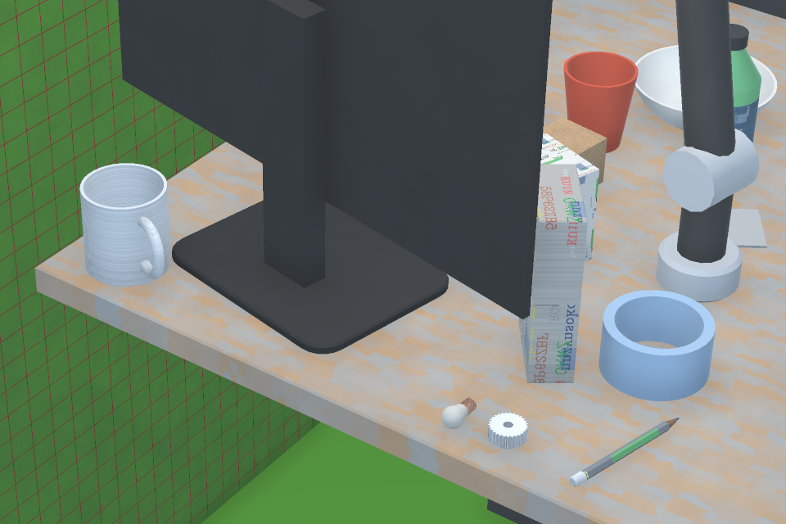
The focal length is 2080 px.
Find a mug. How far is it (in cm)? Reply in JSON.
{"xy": [125, 224], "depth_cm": 184.0}
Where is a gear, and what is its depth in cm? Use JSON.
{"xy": [508, 431], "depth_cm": 169.7}
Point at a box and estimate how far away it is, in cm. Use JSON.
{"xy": [556, 277], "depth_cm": 171.0}
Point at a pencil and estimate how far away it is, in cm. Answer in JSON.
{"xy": [621, 453], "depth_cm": 168.5}
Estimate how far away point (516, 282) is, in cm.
168.2
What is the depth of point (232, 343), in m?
1.809
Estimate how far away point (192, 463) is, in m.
2.890
